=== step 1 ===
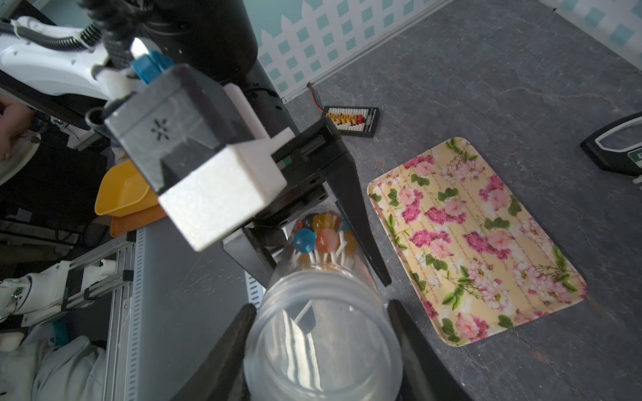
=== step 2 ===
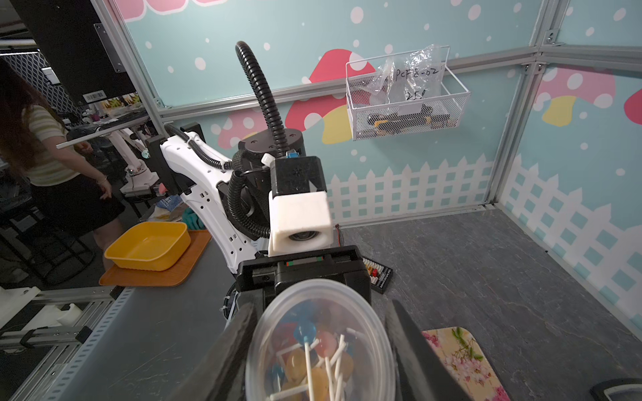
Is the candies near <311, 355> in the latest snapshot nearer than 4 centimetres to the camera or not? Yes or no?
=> no
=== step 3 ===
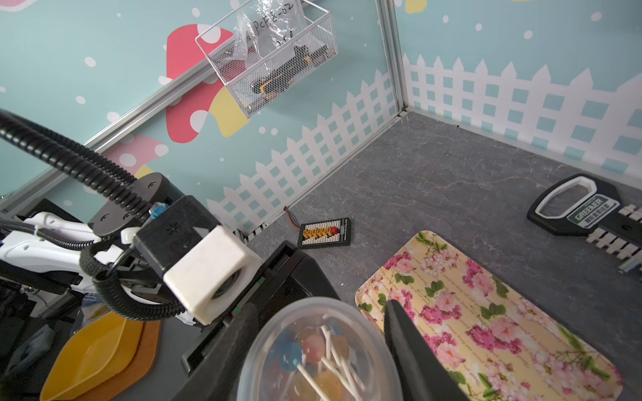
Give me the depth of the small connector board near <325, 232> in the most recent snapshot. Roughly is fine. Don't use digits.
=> fifty-nine centimetres
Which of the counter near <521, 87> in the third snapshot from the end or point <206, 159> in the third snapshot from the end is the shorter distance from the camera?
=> point <206, 159> in the third snapshot from the end
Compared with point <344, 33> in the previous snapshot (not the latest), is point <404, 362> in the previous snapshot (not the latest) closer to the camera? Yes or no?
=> yes
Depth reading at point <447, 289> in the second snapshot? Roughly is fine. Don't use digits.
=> fifty-five centimetres
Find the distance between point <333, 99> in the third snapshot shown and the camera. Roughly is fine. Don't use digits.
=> seventy-two centimetres
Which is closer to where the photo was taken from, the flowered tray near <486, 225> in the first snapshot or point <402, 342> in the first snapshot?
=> point <402, 342> in the first snapshot
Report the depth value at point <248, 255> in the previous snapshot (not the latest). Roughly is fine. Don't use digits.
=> forty-eight centimetres
